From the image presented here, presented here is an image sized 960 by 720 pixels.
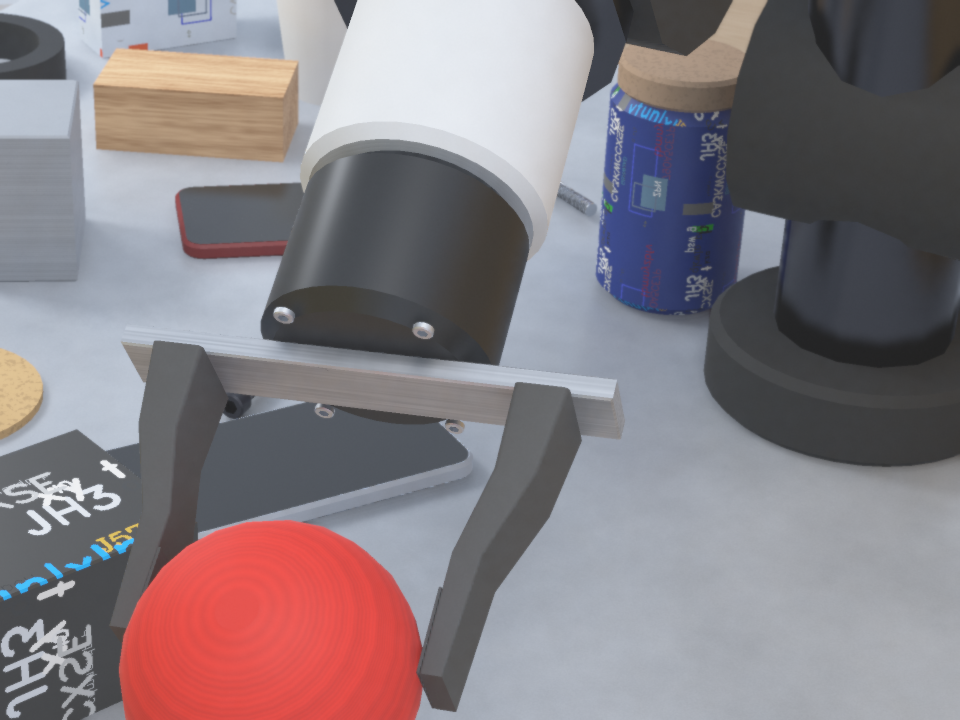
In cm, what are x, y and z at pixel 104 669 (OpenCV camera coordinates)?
(-12.9, 10.6, 70.8)

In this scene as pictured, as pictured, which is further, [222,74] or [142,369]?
[222,74]

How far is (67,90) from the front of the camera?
1010 mm

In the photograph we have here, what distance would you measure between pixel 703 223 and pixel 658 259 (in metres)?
0.028

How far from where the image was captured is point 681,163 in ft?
3.121

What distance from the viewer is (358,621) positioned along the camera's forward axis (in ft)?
1.402

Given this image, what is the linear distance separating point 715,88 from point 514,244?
460 millimetres

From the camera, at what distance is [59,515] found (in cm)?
70.8

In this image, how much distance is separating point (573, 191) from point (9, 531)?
472 millimetres

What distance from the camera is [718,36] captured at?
389.1cm

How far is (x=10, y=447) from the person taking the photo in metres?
0.863

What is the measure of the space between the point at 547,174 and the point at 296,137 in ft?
2.206

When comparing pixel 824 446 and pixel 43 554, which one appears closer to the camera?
pixel 43 554

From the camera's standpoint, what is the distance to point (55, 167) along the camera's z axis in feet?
3.175

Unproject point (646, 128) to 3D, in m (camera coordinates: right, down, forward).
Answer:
(0.077, -0.107, 0.949)

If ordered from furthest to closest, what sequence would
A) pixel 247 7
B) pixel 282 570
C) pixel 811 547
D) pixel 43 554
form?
pixel 247 7, pixel 811 547, pixel 43 554, pixel 282 570

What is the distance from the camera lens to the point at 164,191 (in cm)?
109.4
